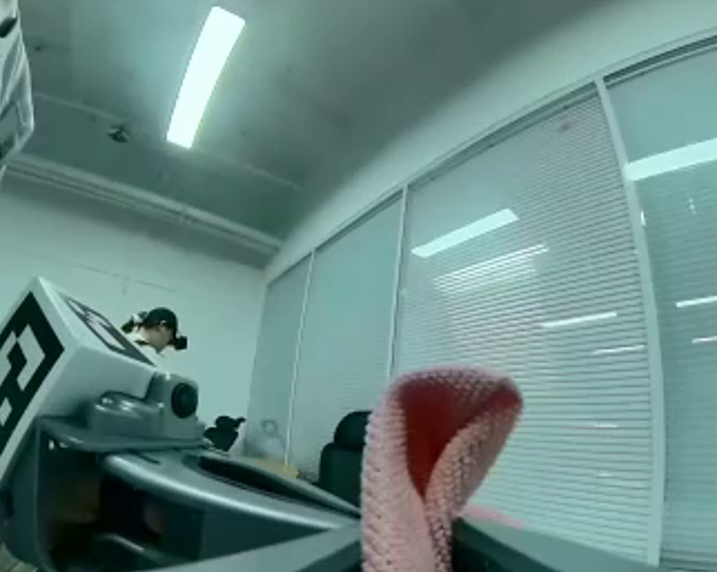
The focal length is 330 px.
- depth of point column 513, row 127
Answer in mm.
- Maybe 1247 millimeters.
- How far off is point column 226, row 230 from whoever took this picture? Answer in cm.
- It's 293.2 centimeters away.
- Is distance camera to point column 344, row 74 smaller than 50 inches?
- No.
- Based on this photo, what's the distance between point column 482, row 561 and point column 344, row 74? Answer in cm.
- It comes to 275.5 centimeters.
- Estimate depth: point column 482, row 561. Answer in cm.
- 6.3 centimeters from the camera.
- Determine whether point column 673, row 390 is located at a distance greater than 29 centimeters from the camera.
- Yes.
